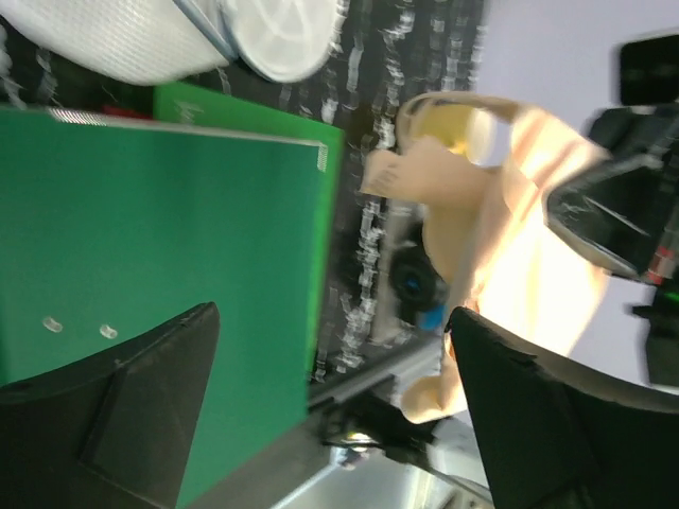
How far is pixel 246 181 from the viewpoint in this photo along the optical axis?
1.116ft

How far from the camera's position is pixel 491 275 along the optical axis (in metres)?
0.193

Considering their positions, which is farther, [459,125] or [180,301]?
[459,125]

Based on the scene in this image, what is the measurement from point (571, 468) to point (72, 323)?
0.262m

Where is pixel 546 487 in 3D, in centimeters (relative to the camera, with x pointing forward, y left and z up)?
(8.0, -4.0, -4.5)

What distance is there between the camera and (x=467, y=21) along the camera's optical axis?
2.184 ft

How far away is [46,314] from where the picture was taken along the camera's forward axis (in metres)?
0.229

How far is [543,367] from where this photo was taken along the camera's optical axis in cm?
8.8

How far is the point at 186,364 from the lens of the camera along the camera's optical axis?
0.116m

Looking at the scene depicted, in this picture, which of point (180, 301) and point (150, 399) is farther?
point (180, 301)

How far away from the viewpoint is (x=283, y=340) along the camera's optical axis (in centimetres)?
42.8

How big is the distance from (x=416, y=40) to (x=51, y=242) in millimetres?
525

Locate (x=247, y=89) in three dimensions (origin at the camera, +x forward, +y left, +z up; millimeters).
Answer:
(382, 87, 157)

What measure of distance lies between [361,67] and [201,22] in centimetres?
26.8

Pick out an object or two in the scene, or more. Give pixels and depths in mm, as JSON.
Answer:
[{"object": "green folder", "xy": [160, 234], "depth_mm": 281}]

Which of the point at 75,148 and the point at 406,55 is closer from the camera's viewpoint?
the point at 75,148

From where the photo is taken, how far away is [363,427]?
25.34 inches

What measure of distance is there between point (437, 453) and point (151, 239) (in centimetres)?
47.4
